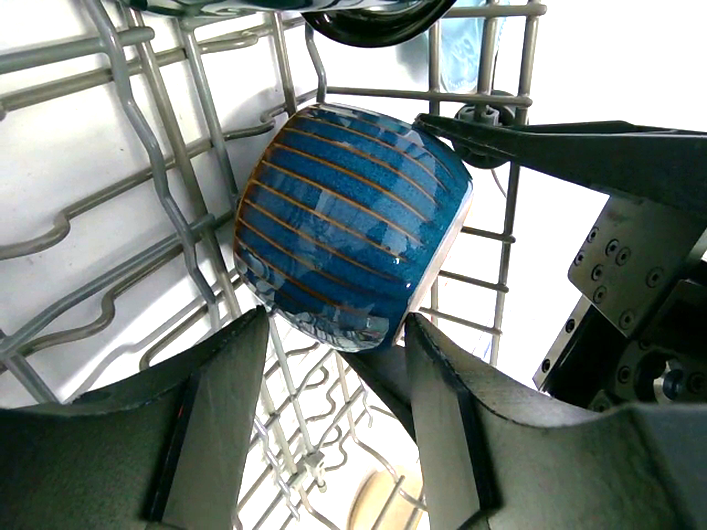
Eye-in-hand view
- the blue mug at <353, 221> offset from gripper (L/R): 0.006 metres to the right
